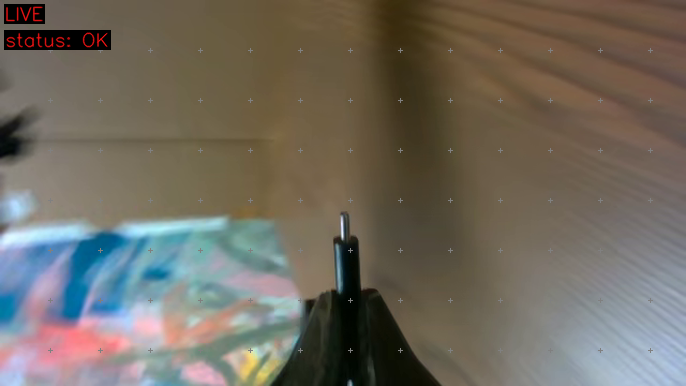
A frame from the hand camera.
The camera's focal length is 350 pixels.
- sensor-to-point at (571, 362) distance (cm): 18
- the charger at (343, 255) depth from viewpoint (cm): 9
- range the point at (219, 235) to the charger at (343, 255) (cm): 87
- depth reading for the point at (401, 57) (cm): 31
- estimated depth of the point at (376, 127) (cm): 35
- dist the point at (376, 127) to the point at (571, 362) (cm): 25
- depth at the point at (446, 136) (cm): 26
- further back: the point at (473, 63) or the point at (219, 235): point at (219, 235)
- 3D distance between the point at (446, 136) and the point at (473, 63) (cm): 5
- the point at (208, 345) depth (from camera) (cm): 107
